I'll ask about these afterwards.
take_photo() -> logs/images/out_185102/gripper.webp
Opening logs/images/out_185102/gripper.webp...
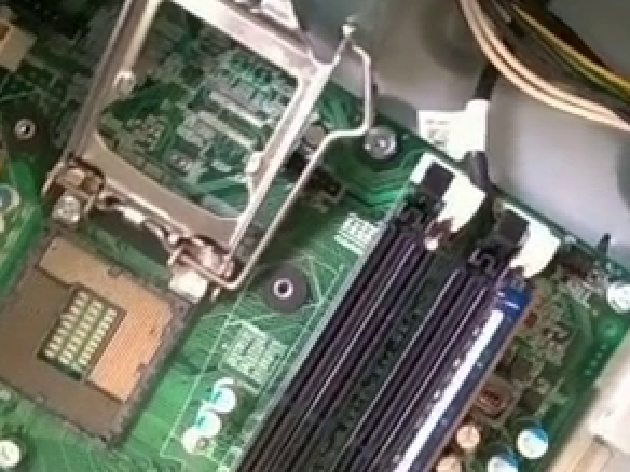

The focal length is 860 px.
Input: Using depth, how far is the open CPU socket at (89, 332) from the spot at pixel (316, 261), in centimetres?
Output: Estimated: 6.0 centimetres.
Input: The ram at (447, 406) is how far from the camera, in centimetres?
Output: Approximately 18.6 centimetres.
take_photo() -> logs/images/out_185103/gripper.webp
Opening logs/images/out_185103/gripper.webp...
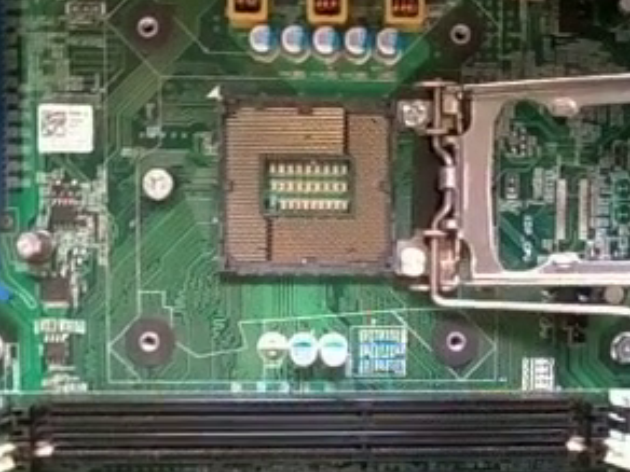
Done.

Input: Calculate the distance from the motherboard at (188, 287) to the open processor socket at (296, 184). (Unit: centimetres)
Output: Roughly 3.6 centimetres in a straight line.
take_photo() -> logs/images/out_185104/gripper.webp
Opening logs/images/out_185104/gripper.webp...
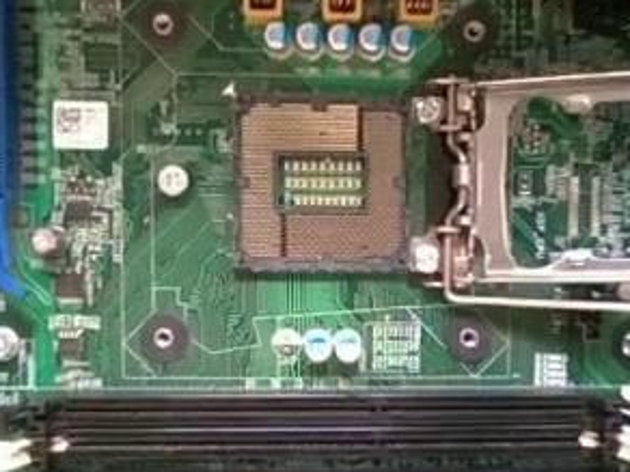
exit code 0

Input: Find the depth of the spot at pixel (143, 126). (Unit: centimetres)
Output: That's 20.9 centimetres.
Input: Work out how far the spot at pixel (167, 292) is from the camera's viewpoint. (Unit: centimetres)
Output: 20.8 centimetres from the camera.
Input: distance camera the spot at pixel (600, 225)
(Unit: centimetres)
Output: Roughly 21.2 centimetres from the viewpoint.
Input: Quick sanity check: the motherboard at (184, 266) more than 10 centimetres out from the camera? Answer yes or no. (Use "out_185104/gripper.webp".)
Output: yes
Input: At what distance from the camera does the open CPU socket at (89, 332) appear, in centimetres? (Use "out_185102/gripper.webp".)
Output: Its depth is about 21.5 centimetres.
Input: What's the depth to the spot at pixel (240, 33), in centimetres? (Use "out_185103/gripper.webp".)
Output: Its depth is about 21.0 centimetres.
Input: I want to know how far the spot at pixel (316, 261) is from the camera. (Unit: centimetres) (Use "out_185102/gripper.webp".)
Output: Somewhere near 21.5 centimetres.
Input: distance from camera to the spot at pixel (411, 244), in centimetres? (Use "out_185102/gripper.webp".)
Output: 20.8 centimetres.
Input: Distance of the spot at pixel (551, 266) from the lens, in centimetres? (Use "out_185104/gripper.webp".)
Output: The camera is 19.7 centimetres from the spot at pixel (551, 266).
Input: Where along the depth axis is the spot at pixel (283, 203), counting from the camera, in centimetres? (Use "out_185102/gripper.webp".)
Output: It's roughly 20.1 centimetres from the lens.
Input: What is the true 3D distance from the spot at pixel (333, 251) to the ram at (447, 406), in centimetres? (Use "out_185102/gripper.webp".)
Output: Around 5.1 centimetres, point to point.
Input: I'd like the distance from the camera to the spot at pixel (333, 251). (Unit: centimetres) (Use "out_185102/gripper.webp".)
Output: 21.5 centimetres from the camera.
